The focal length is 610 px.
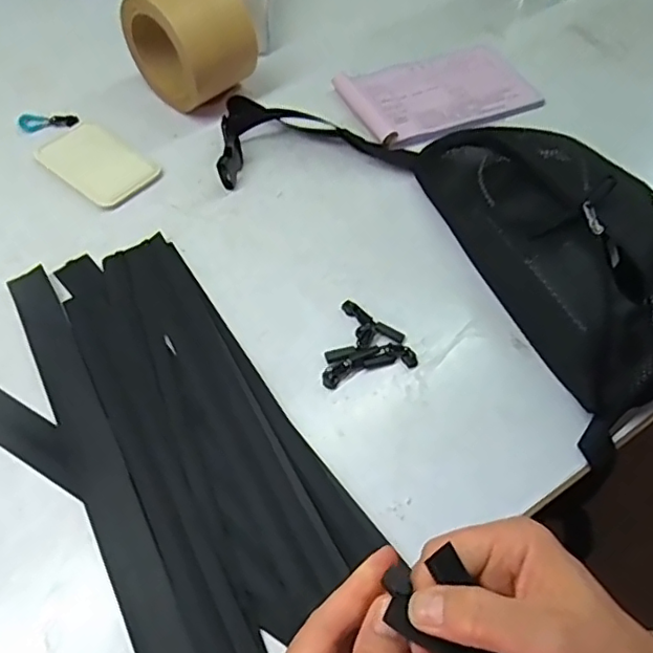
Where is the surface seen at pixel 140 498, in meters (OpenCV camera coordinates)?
(-0.119, 0.110, 0.388)

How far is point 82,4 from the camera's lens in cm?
66.4

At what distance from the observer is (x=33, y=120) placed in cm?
58.5

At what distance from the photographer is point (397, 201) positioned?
0.539m

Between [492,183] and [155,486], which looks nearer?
[155,486]

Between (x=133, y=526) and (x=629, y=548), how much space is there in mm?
1226

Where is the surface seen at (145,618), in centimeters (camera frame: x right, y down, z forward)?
(-10.5, 17.0, 34.9)

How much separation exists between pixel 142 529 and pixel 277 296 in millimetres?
199

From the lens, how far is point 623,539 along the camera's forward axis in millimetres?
1271

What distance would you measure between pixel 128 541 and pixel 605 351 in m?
0.334

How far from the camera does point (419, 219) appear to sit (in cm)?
53.2

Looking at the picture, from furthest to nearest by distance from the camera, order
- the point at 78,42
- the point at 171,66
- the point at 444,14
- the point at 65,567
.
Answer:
1. the point at 444,14
2. the point at 78,42
3. the point at 171,66
4. the point at 65,567

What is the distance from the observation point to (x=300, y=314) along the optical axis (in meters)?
0.475

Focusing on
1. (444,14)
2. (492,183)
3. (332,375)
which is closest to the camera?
(332,375)

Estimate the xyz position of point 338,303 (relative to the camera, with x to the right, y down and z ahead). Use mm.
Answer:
(9, -18, 482)

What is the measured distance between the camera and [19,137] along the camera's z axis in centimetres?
57.5

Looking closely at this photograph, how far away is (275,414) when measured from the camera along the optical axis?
0.424 meters

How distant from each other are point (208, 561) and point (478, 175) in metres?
0.373

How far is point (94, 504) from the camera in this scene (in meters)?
0.385

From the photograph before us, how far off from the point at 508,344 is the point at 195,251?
263mm

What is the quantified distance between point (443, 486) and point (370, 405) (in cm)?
7.7

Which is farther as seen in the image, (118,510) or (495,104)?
(495,104)

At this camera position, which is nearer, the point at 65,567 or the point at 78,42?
the point at 65,567
